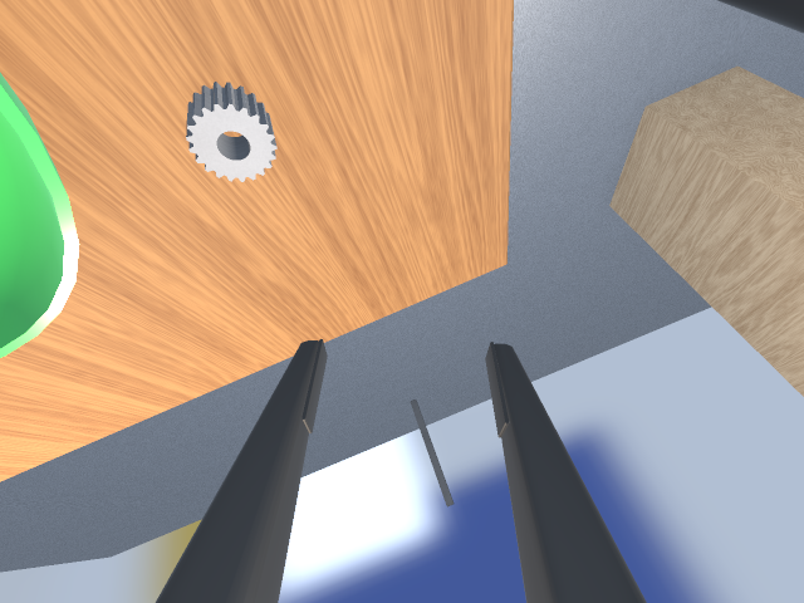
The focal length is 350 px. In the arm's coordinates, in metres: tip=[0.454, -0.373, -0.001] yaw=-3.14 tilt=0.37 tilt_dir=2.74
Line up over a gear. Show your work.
Gear: at (230, 117)
Where the gripper would land: (346, 189)
Gap right in the picture ≈ -0.037 m
Gap up in the picture ≈ 0.050 m
Picture right, in the arm's axes = (cos(yaw), sin(yaw)) = (cos(-3.14), sin(-3.14)) = (-1.000, -0.002)
Picture up, in the arm's axes = (-sin(yaw), cos(yaw)) = (0.002, -1.000)
Move = gap right · picture right + gap up · picture up = -0.037 · (-1.000, -0.002) + 0.050 · (0.002, -1.000) = (0.037, -0.050) m
Target = tip + move = (0.454, -0.373) + (0.037, -0.050) = (0.491, -0.423) m
Distance to move = √(0.037² + (-0.050)²) = 0.062 m
Lined up already (within 0.02 m)? 0.062 ≥ 0.02, so no
